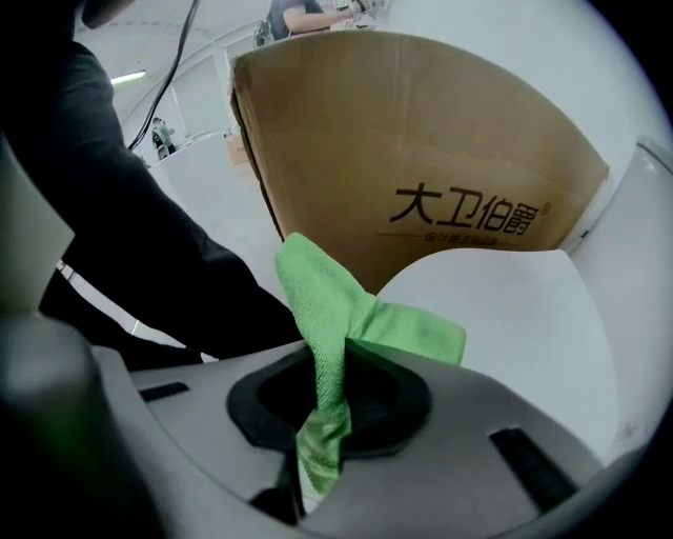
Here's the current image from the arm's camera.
**How much distance lies between the surface at [402, 364] and the surface at [444, 294], point to point?**
112mm

**Which is more close to camera, the surface at [444, 294] or the surface at [242, 181]?**
the surface at [444, 294]

**Of the surface at [453, 202] and the surface at [263, 143], which sits deeper in the scene?**
the surface at [453, 202]

**Looking at this photo, what's the depth of the surface at [402, 364]?**
66mm

**I need the actual distance from the surface at [242, 181] to the surface at [457, 173], not the on-screen one.**
1434mm

**Who's closer to the camera, the surface at [215, 161] or the surface at [457, 173]?**
the surface at [457, 173]

**How far does the surface at [453, 202] sit from the surface at [263, 143]?**
305mm

